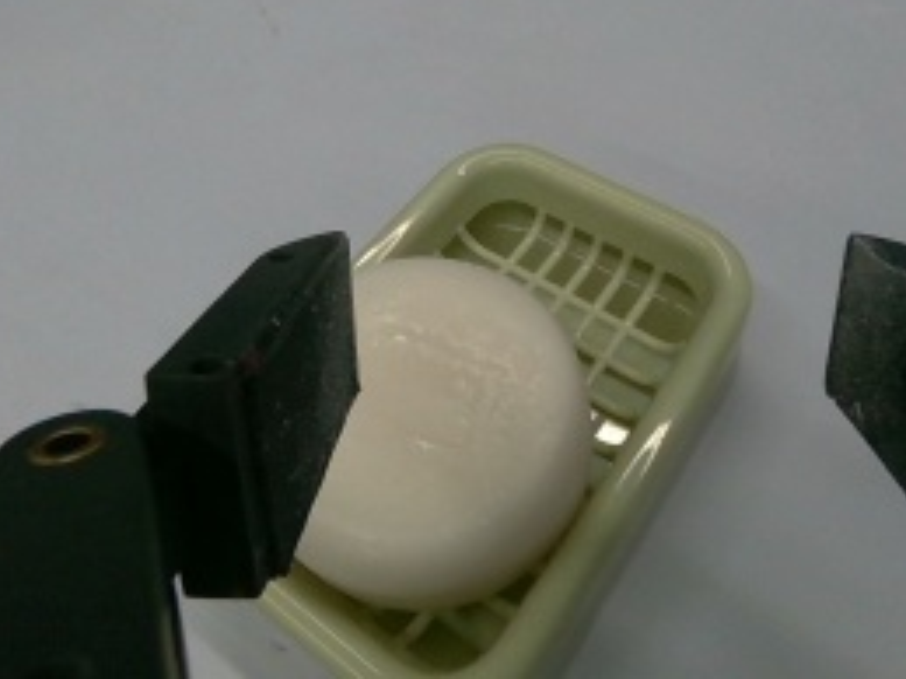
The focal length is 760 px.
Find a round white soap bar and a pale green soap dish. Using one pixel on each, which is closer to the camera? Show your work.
Round white soap bar: pixel (456, 477), depth ~ 13.0 cm
Pale green soap dish: pixel (638, 274), depth ~ 19.5 cm
Depths: 13.0 < 19.5
Closer to the camera: round white soap bar
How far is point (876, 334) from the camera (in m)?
0.092
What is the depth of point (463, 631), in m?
0.139
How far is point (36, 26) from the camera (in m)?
0.298
